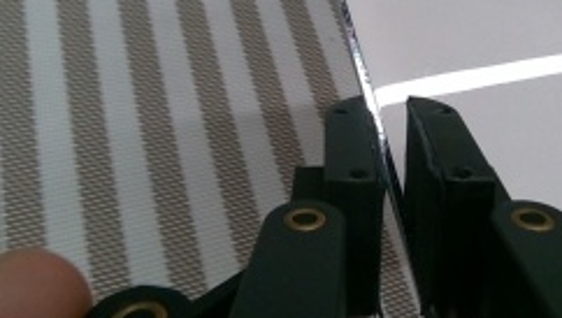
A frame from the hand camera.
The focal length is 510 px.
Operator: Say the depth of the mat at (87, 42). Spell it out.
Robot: Eight inches.
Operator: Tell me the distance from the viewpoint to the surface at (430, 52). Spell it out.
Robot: Six inches.
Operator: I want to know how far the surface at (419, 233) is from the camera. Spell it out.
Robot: Three inches.
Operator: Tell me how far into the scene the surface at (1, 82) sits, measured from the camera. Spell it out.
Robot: Eight inches.
